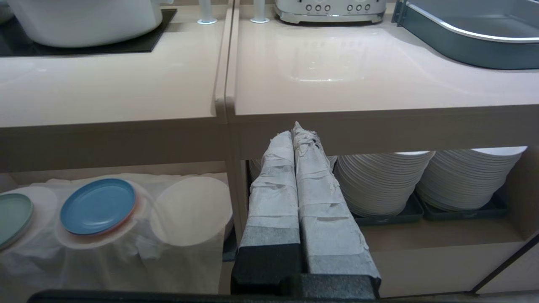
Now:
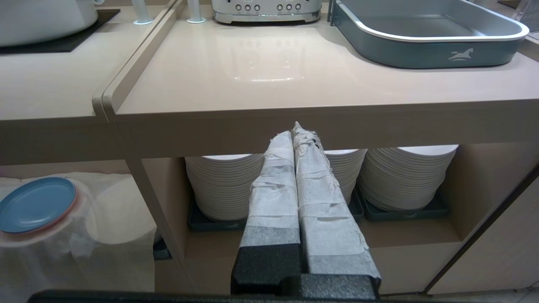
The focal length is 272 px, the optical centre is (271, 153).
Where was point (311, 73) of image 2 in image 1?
[406, 74]
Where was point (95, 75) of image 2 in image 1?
[190, 75]
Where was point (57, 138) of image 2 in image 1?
[169, 139]
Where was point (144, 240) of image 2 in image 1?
[214, 242]
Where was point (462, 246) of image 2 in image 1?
[523, 246]
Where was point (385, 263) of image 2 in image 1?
[442, 262]
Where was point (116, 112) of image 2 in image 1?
[234, 112]
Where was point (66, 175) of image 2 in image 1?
[118, 176]
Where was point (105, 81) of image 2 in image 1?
[217, 81]
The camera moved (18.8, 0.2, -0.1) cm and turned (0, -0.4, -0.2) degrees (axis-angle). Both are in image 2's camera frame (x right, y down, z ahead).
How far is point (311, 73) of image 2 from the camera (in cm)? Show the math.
In image 1: (406, 74)
Lens distortion: small
Without the rotation = (406, 74) rotated by (0, 0.4, 0.2) degrees = (409, 74)
Disparity in x = 409 - 311 = 98 px
Pixels from centre = 409 - 271 = 138 px
Depth = (focal length × move right - pixels from centre × move ahead) / disparity = (272 × 18.8 - 138 × (-0.1)) / 98 = (5113.6 - (-13.8)) / 98 = 5127.4 / 98 = 52.3 cm
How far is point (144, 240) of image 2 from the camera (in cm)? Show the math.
In image 1: (214, 242)
Lens distortion: small
Without the rotation = (214, 242) rotated by (0, 0.4, 0.2) degrees = (216, 242)
Disparity in x = 216 - 144 = 72 px
Pixels from centre = 216 - 271 = -55 px
Depth = (focal length × move right - pixels from centre × move ahead) / disparity = (272 × 18.8 - (-55) × (-0.1)) / 72 = (5113.6 - 5.5) / 72 = 5108.1 / 72 = 70.9 cm
